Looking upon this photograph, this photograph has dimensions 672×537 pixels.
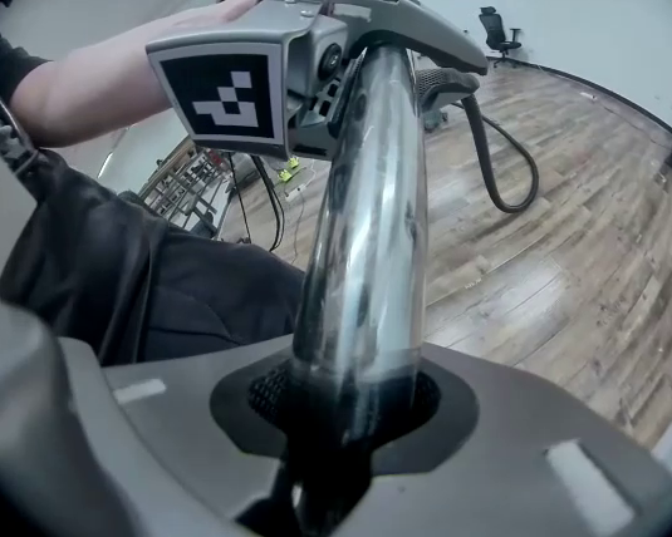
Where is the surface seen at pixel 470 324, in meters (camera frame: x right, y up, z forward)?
(0.551, -0.247, 0.685)

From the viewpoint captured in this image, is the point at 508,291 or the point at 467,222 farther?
the point at 467,222

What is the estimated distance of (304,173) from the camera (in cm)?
194.2

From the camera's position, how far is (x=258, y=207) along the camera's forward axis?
6.769ft

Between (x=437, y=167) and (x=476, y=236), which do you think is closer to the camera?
(x=476, y=236)

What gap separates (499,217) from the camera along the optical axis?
0.79 m

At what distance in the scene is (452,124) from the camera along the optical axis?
1276 mm

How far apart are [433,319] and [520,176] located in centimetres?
106.3

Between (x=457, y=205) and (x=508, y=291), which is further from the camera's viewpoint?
(x=457, y=205)

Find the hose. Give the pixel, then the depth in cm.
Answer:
[500,167], 89.1 cm

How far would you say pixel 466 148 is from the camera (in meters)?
1.09

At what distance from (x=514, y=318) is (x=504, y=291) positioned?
123 mm

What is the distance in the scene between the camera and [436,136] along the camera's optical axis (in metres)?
1.30

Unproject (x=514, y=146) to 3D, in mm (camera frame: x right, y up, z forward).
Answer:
(1310, 866, 888)

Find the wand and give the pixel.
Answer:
[368, 242]

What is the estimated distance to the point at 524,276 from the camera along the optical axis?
0.63 meters

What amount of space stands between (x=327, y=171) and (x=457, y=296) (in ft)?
5.31

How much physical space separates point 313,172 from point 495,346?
2047 mm

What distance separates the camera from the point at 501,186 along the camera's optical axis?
84.4cm
